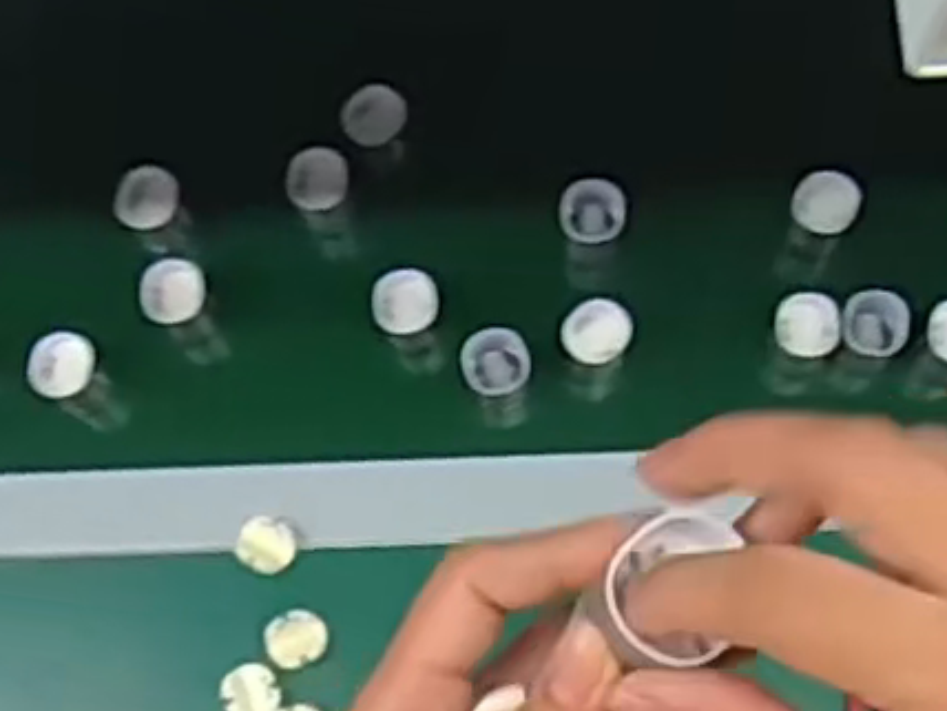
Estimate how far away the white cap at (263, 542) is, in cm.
70.0
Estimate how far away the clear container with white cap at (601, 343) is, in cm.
72.0
